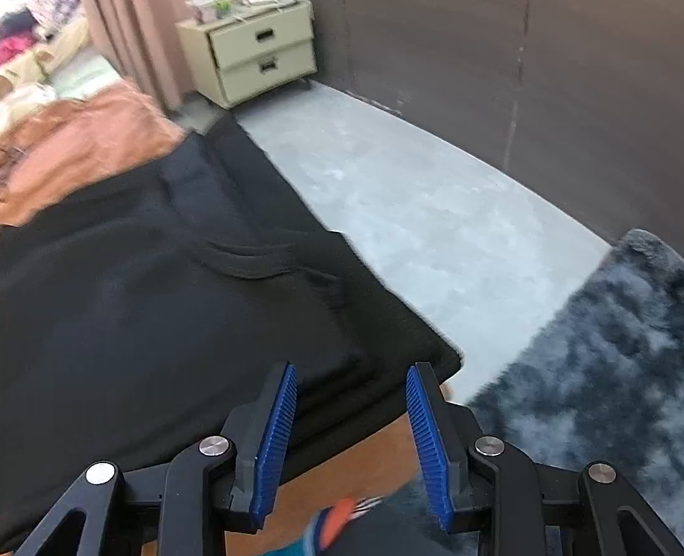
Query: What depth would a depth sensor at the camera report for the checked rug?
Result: No checked rug in this image
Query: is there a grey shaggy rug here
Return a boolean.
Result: True
